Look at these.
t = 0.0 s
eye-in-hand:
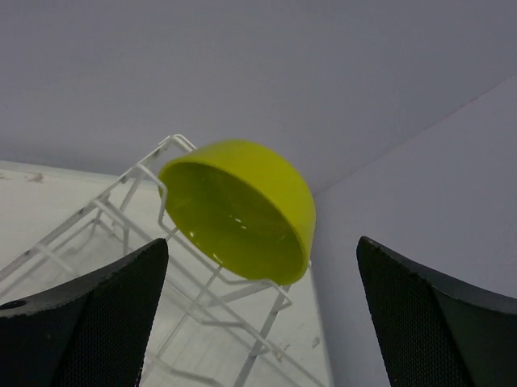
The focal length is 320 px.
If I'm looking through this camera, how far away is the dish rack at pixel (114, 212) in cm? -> 43.7 cm
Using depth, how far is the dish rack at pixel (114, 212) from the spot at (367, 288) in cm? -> 39.5 cm
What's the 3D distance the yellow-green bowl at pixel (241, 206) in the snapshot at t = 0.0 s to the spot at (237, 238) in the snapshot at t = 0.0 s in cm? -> 2.6 cm
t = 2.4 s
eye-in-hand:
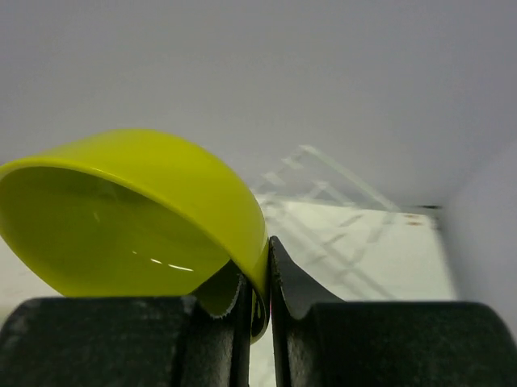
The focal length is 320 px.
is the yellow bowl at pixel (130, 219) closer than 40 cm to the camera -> yes
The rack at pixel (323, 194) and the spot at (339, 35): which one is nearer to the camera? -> the spot at (339, 35)
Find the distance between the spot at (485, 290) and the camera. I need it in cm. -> 61.4 cm
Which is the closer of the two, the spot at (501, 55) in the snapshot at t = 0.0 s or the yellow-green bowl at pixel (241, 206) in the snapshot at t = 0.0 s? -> the yellow-green bowl at pixel (241, 206) in the snapshot at t = 0.0 s
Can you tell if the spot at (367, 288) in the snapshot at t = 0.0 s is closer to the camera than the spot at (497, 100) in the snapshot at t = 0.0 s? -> yes
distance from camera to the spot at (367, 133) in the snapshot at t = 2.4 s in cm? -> 58.0 cm
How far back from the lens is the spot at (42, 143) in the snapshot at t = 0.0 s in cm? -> 40.1 cm
